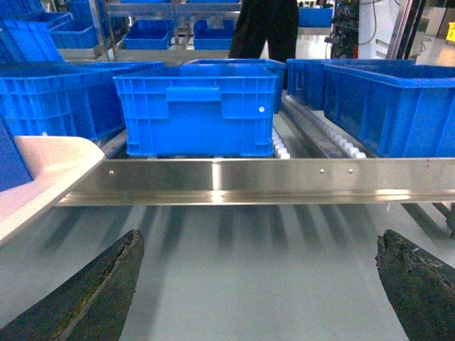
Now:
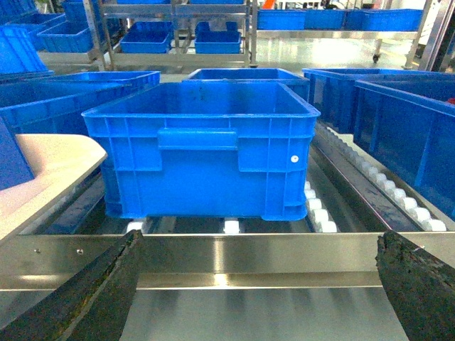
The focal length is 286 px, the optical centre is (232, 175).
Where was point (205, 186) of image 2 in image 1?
[199, 130]
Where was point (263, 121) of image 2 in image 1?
[238, 80]
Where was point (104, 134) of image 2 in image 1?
[129, 91]
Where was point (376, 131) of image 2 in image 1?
[338, 103]
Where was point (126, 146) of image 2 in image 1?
[144, 101]
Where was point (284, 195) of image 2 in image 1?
[255, 137]
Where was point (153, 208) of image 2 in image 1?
[162, 148]
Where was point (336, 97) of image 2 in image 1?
[311, 80]
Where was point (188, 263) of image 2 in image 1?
[187, 181]
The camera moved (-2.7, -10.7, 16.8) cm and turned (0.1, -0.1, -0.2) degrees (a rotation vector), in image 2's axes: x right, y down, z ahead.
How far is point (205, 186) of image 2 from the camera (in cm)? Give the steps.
Match in image 1: (199, 130)
Lens distortion: small
Corrected for the turn = (199, 130) rotated by (-0.1, 0.1, 0.2) degrees = (200, 130)
Parallax in y = 130 - 186 = -56 px
Pixels from centre = 130 - 175 = -45 px
Depth = (focal length × move down - pixels from centre × move ahead) / parallax = (286 × (-10.7) - (-45) × 16.8) / (-56) = (-3060.2 - (-756)) / (-56) = -2304.2 / (-56) = 41.1 cm
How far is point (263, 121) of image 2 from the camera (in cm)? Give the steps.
Match in image 1: (238, 80)
Lens distortion: small
Corrected for the turn = (238, 80) rotated by (-0.1, 0.1, 0.2) degrees = (239, 81)
Parallax in y = 81 - 121 = -40 px
Pixels from centre = 81 - 175 = -94 px
Depth = (focal length × move down - pixels from centre × move ahead) / parallax = (286 × (-10.7) - (-94) × 16.8) / (-40) = (-3060.2 - (-1579.2)) / (-40) = -1481 / (-40) = 37.0 cm
